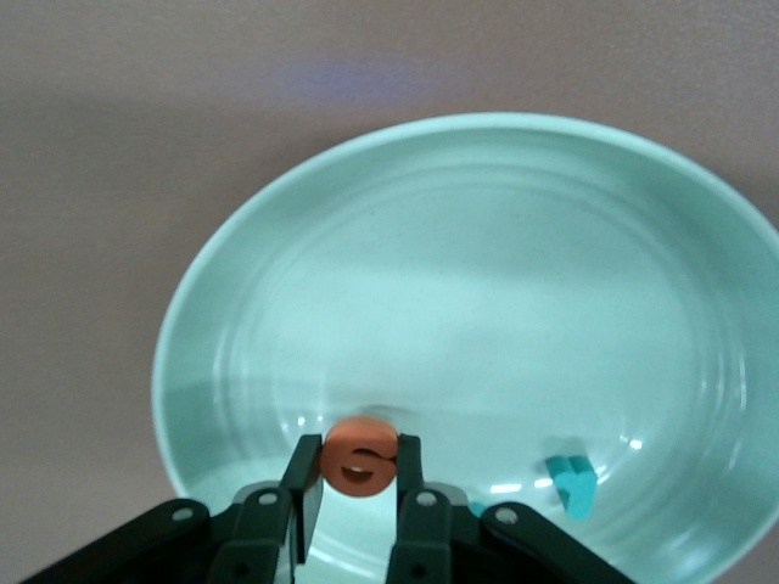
If the green plate at x=487, y=243 were slid to the teal letter at x=572, y=483, which way would it move in the image, down or up? down
Would the teal letter at x=572, y=483 have to shift to the right or to the left to be centred horizontally in the shot? left
